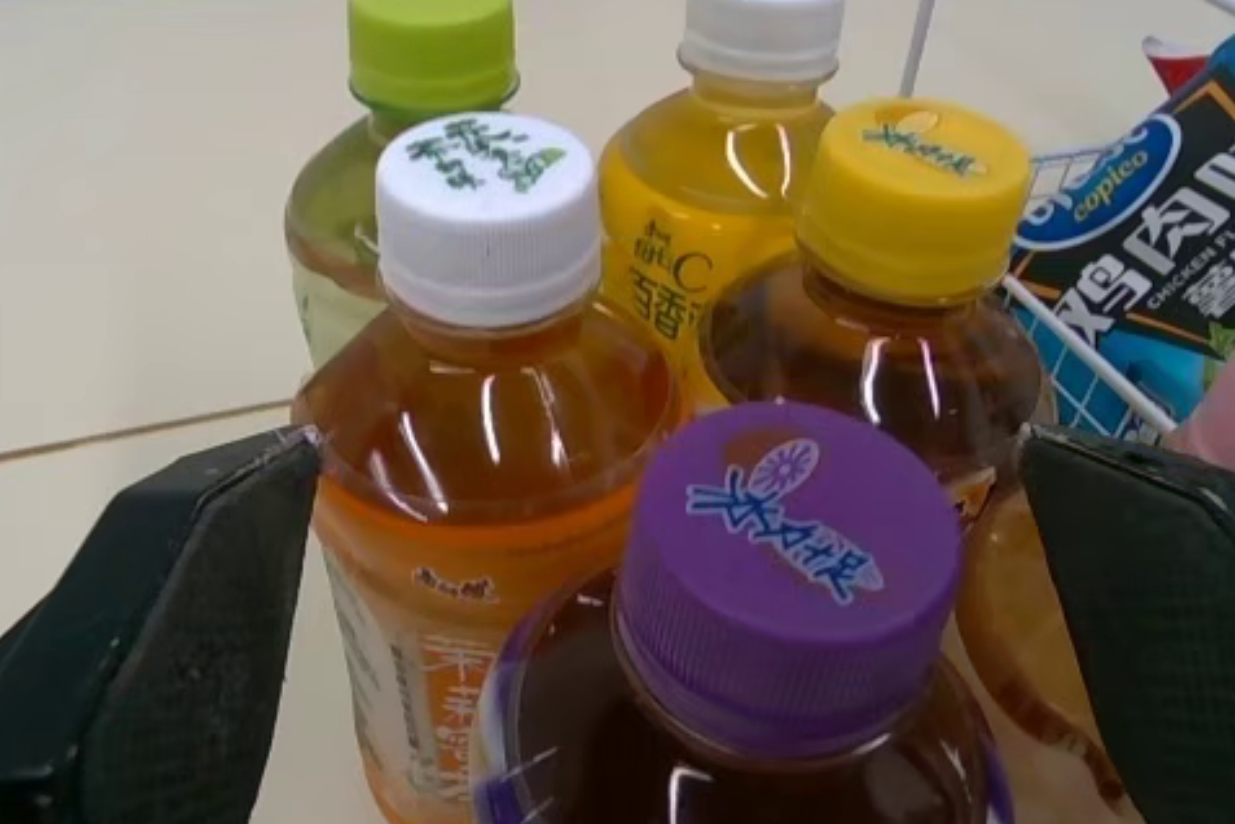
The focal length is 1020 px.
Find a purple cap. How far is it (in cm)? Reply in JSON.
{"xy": [785, 586], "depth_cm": 8.2}
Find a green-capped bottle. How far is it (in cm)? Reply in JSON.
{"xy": [431, 24], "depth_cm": 18.3}
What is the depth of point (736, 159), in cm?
19.8
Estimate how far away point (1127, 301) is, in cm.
25.6
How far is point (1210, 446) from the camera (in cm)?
10.6
